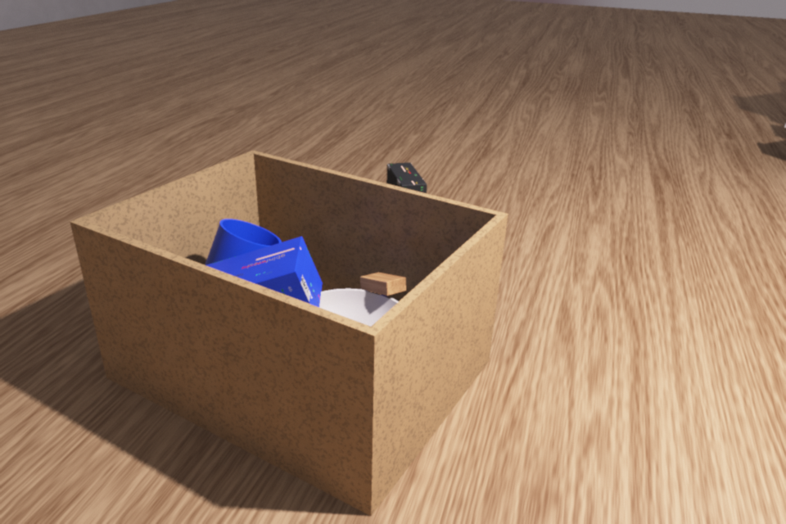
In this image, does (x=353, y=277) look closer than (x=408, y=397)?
No

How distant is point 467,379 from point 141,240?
443 millimetres

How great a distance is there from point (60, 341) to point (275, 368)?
1.409 feet

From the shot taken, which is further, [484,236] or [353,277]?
[353,277]

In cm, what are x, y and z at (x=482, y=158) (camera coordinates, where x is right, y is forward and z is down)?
(22.6, 159.7, -26.1)

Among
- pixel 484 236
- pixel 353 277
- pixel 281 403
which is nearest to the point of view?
pixel 281 403

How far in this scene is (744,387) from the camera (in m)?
0.831

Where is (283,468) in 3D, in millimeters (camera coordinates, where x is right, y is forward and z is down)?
(-118, 683, 223)

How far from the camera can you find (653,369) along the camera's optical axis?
0.859 metres

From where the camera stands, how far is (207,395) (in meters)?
0.703

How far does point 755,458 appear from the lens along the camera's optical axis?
2.362 feet

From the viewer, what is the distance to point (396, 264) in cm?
86.6

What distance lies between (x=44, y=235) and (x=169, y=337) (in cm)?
61.5

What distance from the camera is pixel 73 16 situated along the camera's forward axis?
338.2 centimetres

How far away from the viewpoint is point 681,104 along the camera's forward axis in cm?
214.1

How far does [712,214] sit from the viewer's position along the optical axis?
132.7cm

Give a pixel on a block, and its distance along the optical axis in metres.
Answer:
[383,283], 0.769 metres

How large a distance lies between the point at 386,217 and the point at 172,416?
36.2cm
